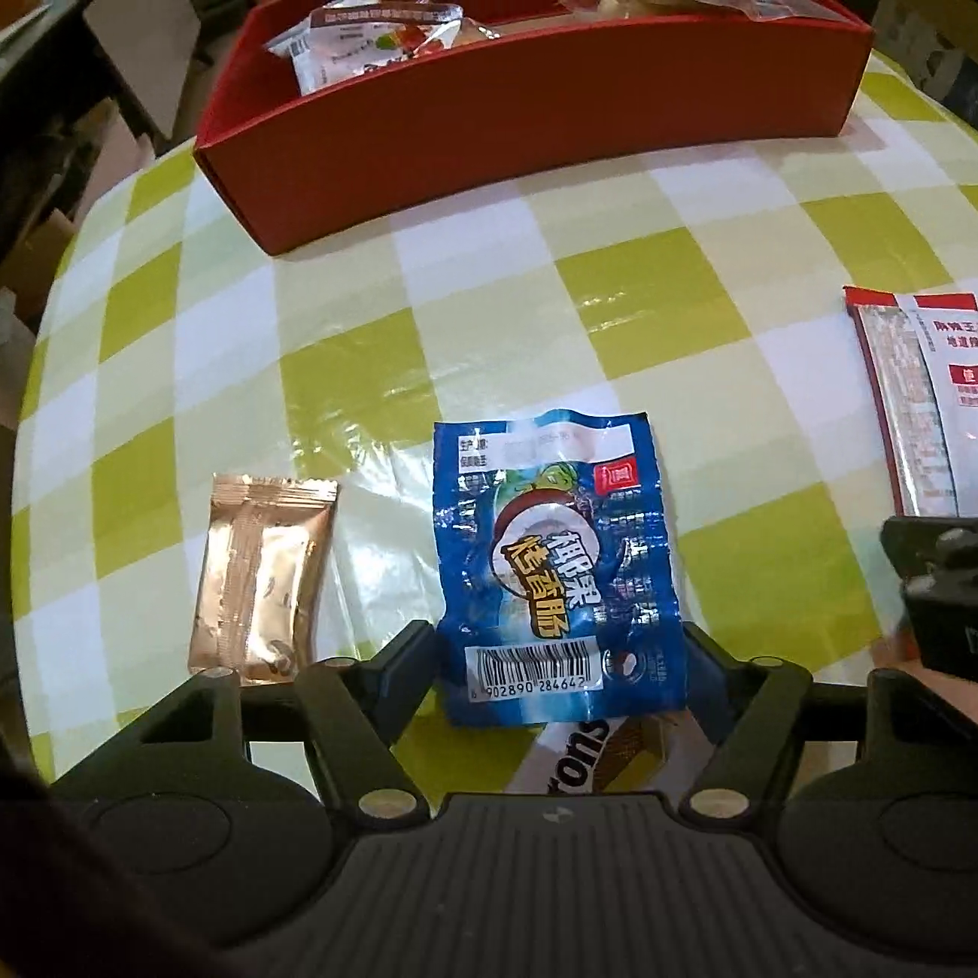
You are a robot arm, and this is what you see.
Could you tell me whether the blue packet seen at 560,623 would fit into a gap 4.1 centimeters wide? No.
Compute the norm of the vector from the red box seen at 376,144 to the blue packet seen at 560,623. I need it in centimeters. Somewhere around 18.4 centimeters.
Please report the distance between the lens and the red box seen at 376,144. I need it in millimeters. Close to 173 millimeters.
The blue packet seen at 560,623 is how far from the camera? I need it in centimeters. 14.5 centimeters from the camera.
